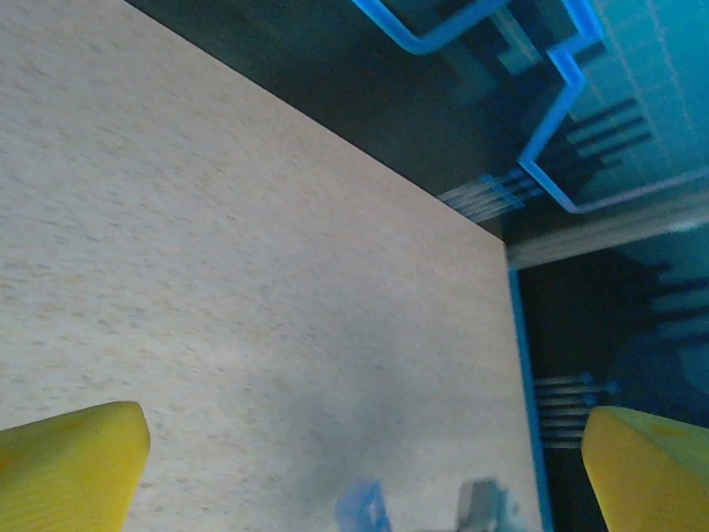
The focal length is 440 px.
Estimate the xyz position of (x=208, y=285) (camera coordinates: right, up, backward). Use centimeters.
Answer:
(-12.4, -1.6, -37.4)

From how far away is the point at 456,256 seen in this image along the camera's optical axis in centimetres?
71.4

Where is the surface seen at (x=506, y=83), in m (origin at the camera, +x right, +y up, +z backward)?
(0.169, 0.203, -0.486)

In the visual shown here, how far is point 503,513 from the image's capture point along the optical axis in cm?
26.4

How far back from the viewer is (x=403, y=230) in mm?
619

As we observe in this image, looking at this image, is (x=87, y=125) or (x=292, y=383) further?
(x=292, y=383)

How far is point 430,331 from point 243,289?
0.297 m

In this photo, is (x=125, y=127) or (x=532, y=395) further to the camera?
(x=532, y=395)

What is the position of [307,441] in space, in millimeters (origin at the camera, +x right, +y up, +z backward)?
(-43, -163, -409)

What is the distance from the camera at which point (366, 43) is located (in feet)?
1.421

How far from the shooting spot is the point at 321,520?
0.396 meters

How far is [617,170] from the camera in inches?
25.54

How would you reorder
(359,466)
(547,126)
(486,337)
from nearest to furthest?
(359,466) < (547,126) < (486,337)

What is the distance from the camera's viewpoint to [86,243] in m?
0.311

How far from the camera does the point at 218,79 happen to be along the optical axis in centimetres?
43.9

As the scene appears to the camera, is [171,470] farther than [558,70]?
No

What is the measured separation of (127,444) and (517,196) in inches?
28.37

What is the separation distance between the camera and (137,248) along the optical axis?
0.337 metres

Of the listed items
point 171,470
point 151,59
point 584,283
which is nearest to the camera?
point 171,470

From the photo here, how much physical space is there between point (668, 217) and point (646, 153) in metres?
0.183

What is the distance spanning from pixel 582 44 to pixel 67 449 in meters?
0.525

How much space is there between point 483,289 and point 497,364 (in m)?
0.127

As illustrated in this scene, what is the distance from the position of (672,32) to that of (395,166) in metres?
0.335
